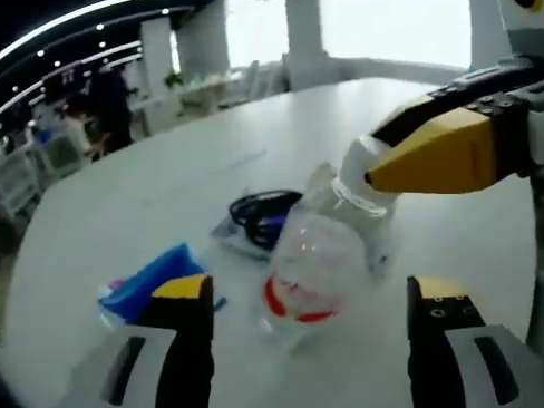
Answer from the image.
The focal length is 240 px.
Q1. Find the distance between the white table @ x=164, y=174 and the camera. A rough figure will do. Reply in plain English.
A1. I'd say 528 millimetres.

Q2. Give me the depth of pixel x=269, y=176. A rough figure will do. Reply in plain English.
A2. 438 millimetres from the camera.

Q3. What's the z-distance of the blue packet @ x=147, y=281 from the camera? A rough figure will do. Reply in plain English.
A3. I'd estimate 216 millimetres.

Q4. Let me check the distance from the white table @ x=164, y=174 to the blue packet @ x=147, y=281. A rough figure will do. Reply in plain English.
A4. Straight line: 369 millimetres.

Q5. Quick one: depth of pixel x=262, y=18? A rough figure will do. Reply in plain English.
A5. The depth is 2853 millimetres.

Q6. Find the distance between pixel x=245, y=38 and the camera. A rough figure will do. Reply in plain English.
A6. Its depth is about 3324 millimetres.

